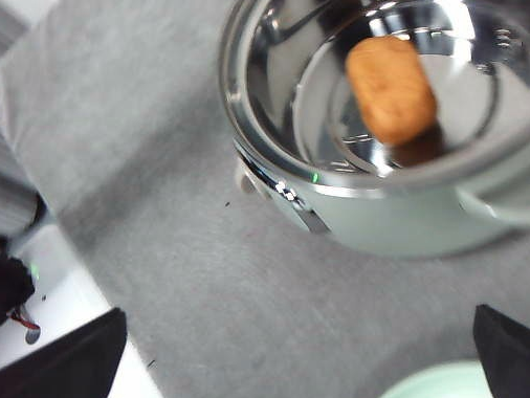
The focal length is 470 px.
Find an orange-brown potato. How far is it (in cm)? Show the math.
Position in the image: (392, 89)
Opposite edges: (357, 101), (425, 75)
Apparent size = sqrt((425 - 357)^2 + (101 - 75)^2) = 73 px
Real size: about 4.8 cm
Distance from the camera = focal length * real size / apparent size = 470 * 4.8 / 73 = 30.9 cm
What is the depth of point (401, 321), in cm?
35.6
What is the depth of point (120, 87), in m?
0.576
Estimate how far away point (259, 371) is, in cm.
38.4
